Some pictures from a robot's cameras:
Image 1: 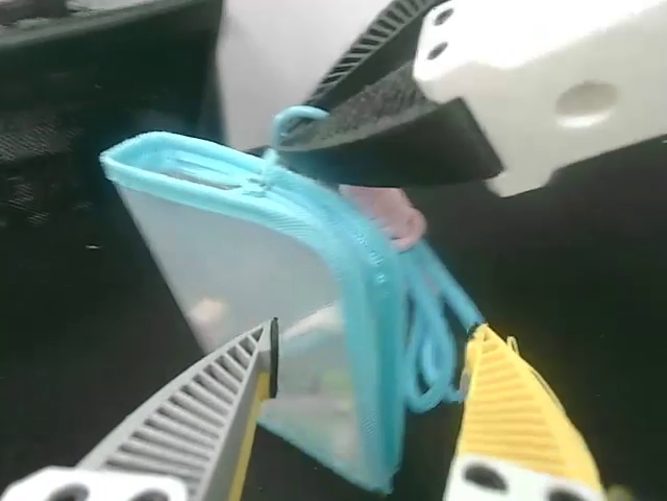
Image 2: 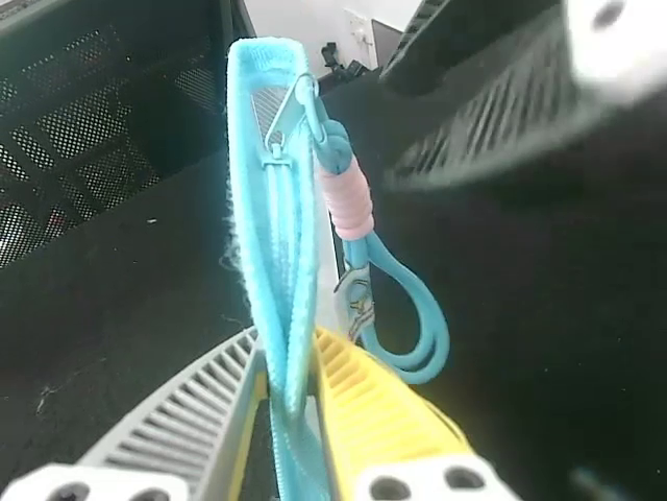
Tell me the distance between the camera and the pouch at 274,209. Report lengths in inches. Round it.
Roughly 5 in.
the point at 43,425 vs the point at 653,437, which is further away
The point at 43,425 is deeper.
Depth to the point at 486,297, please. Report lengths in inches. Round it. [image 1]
The camera is 17 in from the point at 486,297.
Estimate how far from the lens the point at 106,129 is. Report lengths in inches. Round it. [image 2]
26 in or so.
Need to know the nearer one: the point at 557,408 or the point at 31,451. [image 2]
The point at 557,408 is the nearer one.
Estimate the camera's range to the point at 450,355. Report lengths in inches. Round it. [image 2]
12 in.
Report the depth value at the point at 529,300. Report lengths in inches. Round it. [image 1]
17 in.
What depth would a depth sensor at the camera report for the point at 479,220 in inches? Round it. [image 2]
The camera is 15 in from the point at 479,220.
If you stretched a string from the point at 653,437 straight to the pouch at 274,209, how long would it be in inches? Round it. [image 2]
10 in or so.
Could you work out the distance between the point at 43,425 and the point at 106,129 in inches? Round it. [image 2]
Around 17 in, point to point.
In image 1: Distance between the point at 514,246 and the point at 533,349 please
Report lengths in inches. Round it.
Around 5 in, point to point.
